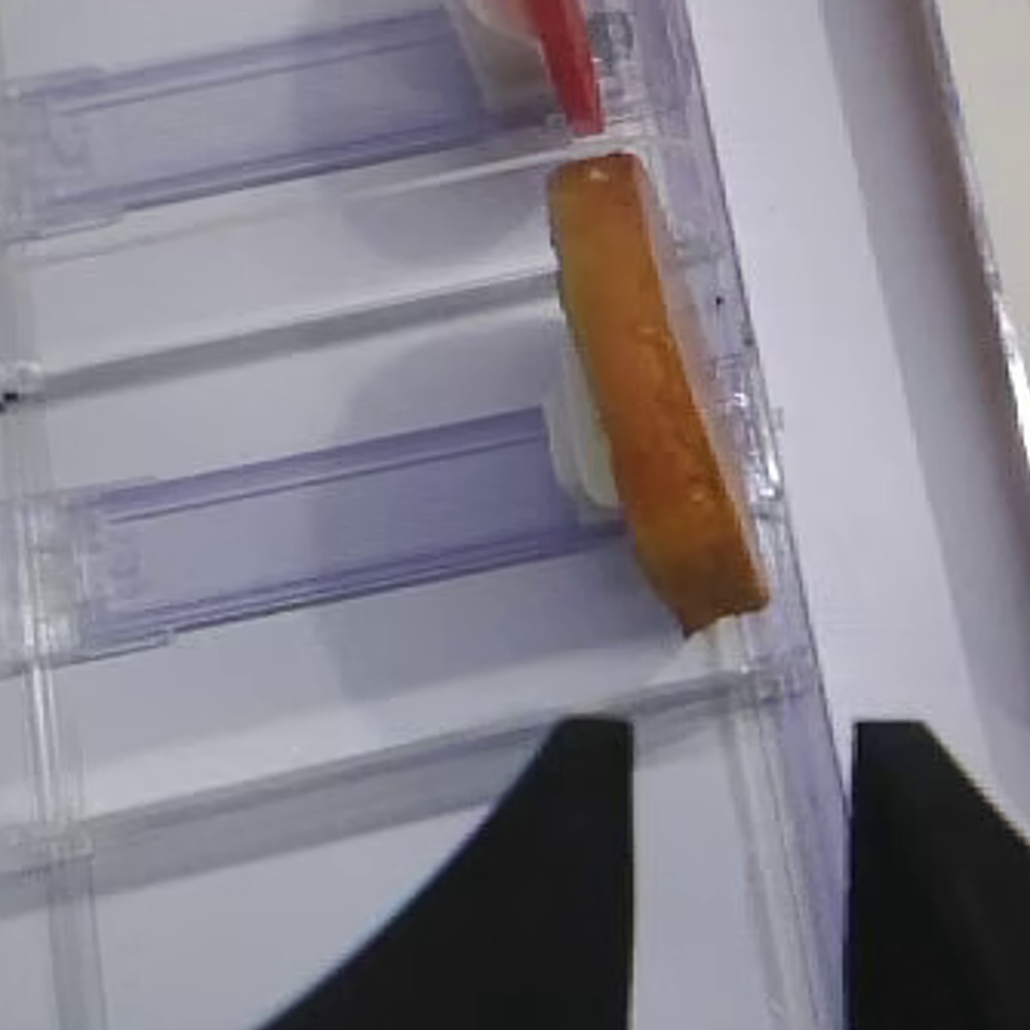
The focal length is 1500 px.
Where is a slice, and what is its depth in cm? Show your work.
Pixel: (628, 302)
Edges: (587, 162), (721, 619)
Size in the image = √((721 - 587)² + (619 - 162)²) = 476 px
Real size ≈ 9.0 cm
Depth = focal length × real size / size in the image = 1500 × 9.0 / 476 = 28.4 cm
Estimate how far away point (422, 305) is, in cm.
36.5
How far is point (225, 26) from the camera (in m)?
0.381
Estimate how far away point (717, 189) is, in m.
0.364
